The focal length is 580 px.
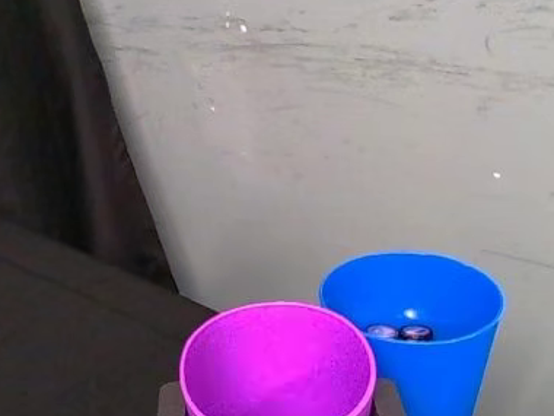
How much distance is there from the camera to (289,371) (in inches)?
6.76

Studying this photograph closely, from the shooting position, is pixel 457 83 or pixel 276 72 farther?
pixel 276 72

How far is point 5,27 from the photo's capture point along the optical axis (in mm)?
753

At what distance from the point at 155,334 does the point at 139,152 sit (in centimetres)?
53.5

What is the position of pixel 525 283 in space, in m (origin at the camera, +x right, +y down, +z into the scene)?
(0.256, 0.079, 0.611)

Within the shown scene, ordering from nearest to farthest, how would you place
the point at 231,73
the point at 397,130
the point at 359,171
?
the point at 397,130, the point at 359,171, the point at 231,73

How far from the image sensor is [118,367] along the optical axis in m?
0.46

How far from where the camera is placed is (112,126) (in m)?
0.88

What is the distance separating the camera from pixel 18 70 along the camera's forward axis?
775 mm

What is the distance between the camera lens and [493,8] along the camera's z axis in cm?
51.0

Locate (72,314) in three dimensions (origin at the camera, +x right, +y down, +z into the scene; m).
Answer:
(-0.194, 0.101, 0.530)

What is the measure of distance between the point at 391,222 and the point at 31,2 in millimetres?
569

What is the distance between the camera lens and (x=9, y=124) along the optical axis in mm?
781

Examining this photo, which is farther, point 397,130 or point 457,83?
point 397,130

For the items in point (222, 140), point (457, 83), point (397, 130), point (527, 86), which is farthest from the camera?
point (222, 140)

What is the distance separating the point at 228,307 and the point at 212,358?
868 mm

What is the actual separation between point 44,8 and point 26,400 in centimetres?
57.4

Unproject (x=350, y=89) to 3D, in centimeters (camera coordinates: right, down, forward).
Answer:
(8.0, -13.1, 64.6)

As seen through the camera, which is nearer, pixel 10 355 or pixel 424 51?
pixel 10 355

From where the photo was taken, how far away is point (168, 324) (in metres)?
0.50

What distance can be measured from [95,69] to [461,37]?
54.4cm

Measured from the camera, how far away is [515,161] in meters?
0.56

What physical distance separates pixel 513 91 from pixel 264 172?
14.15 inches
